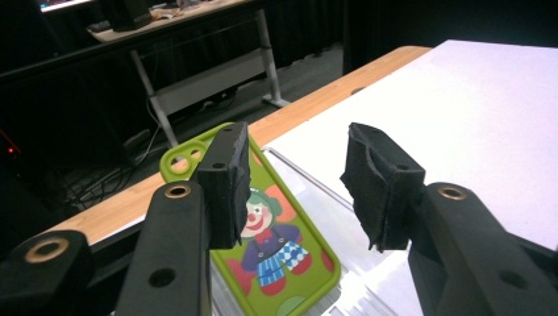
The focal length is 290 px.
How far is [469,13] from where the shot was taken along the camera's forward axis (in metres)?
0.935

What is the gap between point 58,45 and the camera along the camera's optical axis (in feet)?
3.639

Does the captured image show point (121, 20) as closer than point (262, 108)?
Yes

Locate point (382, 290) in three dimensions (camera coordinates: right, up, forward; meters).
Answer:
(0.076, -0.097, 0.208)

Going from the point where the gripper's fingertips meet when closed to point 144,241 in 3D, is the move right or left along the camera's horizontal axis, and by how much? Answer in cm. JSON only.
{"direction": "left", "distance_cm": 3.2}

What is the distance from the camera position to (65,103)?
1.309 metres

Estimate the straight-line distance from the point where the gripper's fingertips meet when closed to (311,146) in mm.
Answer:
263

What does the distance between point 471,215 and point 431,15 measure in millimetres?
1263

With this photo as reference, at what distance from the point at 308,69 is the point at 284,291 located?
7.655 ft

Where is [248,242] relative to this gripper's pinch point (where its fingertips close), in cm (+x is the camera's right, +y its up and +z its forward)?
(-2.7, -6.5, 9.7)

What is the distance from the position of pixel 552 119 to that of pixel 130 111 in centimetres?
175.5

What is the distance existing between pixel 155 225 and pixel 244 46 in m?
2.009

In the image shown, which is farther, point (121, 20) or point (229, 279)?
point (121, 20)

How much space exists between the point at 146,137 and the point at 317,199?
1834 mm

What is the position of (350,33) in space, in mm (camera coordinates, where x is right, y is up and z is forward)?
(356, 620, 1414)

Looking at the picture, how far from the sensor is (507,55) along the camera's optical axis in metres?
0.476

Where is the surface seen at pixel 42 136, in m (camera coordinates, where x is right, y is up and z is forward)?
(-1.171, 0.110, 1.404)

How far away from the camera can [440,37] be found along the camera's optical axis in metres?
1.070

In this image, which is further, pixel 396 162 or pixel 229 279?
pixel 229 279

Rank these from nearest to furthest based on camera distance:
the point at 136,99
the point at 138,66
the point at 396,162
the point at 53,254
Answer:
the point at 53,254 < the point at 396,162 < the point at 138,66 < the point at 136,99

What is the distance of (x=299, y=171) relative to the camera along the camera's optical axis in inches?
13.06

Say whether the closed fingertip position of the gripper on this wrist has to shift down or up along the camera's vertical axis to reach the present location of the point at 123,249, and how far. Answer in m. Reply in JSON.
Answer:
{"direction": "down", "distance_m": 0.027}

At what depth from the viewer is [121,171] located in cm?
168.9

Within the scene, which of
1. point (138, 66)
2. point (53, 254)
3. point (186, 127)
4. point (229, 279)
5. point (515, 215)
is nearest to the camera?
point (53, 254)

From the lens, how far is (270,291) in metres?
0.193

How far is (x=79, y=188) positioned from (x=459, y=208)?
1948mm

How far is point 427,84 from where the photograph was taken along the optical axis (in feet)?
1.462
